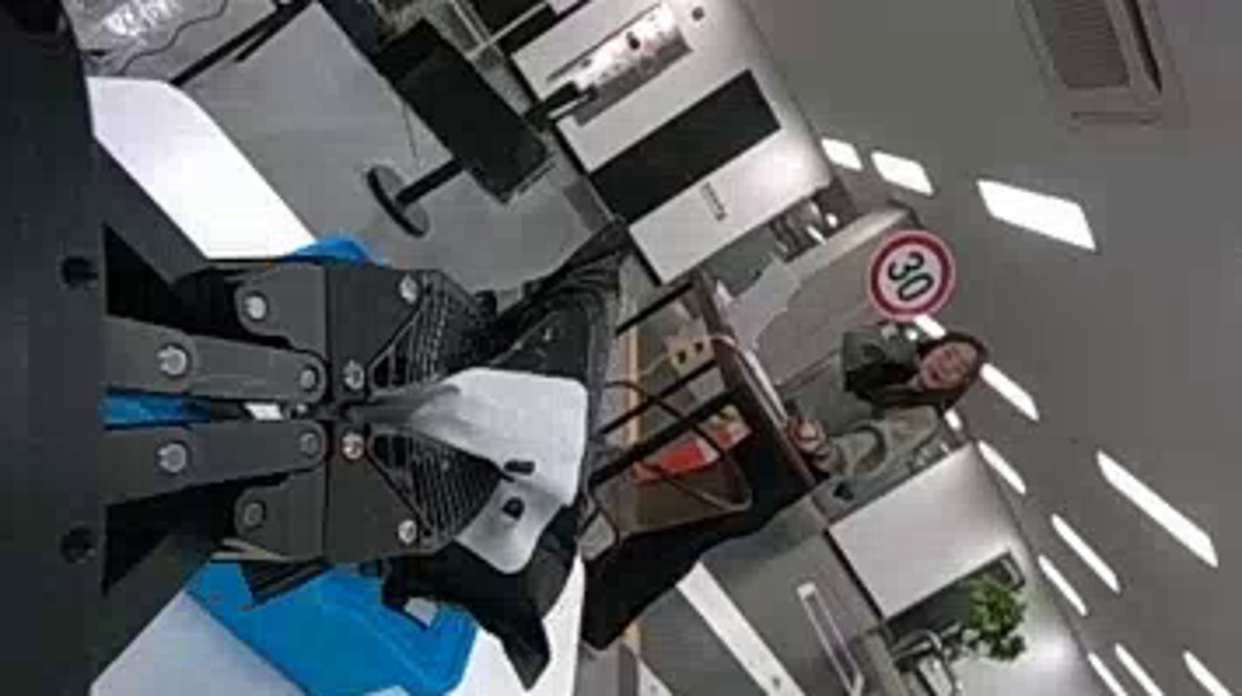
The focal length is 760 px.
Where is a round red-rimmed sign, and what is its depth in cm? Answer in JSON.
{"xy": [911, 281], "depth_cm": 397.4}
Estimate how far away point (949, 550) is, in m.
7.561
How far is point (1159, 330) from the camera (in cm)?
368.5
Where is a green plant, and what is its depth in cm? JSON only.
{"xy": [998, 610], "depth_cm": 743.9}
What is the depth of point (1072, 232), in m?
3.935
